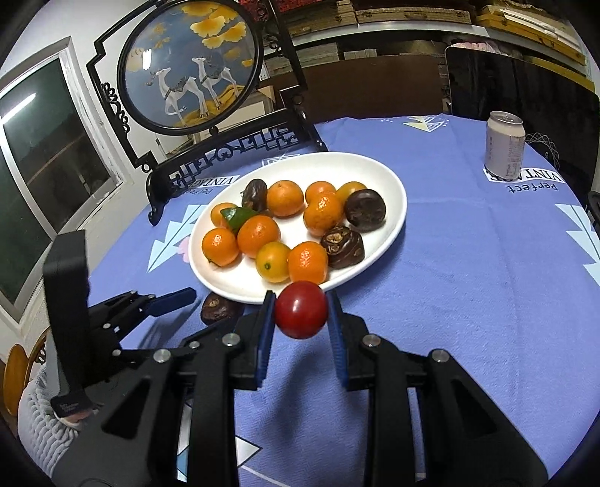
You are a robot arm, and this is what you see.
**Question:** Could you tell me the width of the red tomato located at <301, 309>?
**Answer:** 2.6 cm

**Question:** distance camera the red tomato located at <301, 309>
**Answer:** 10.4 cm

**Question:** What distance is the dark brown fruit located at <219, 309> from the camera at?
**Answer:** 19.2 cm

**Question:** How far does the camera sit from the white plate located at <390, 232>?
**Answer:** 18.4 cm

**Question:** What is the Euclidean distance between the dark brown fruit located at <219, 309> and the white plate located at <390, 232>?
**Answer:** 16.4 cm

